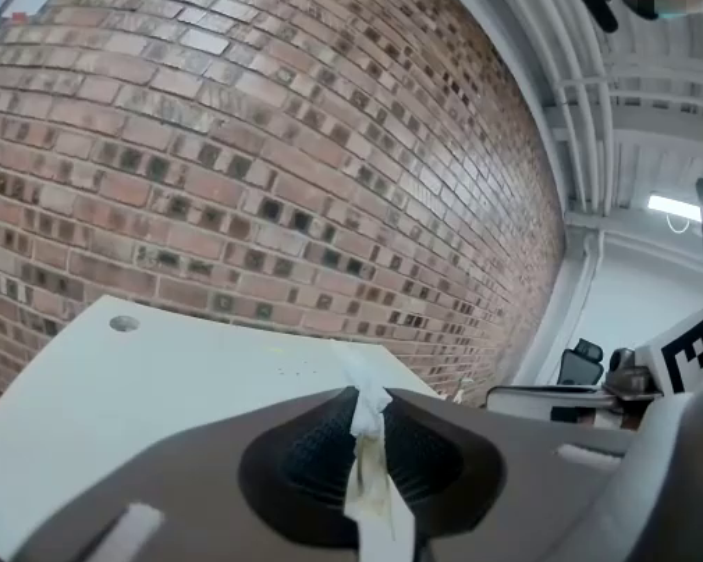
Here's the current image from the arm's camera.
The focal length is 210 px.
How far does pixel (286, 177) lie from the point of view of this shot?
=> Somewhere near 442mm.
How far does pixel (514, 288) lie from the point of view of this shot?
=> Somewhere near 1288mm.
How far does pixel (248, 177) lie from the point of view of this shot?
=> Somewhere near 405mm.
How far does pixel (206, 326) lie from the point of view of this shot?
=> Somewhere near 413mm.
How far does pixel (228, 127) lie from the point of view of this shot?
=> Somewhere near 351mm.
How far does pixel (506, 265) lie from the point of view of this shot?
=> Somewhere near 1102mm.
